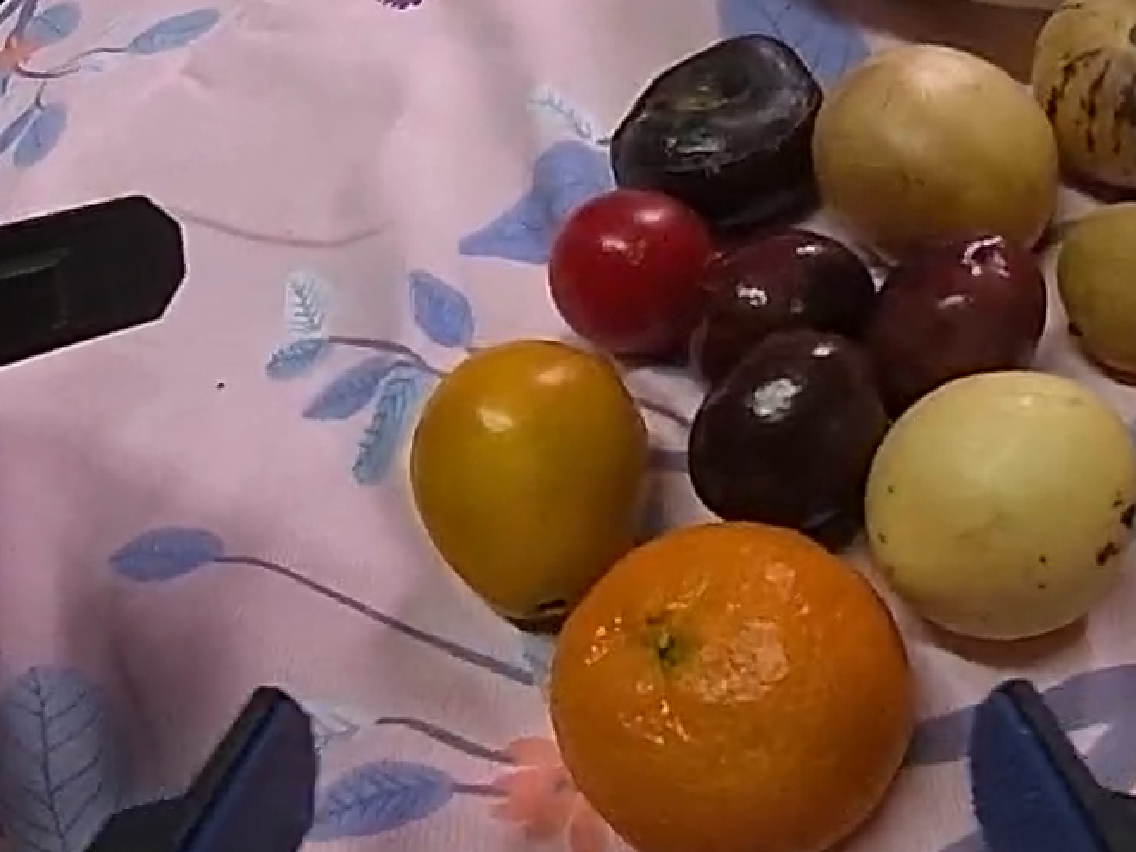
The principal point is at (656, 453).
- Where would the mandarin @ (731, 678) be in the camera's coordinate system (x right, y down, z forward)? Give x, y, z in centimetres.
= (1.0, 2.9, 11.8)
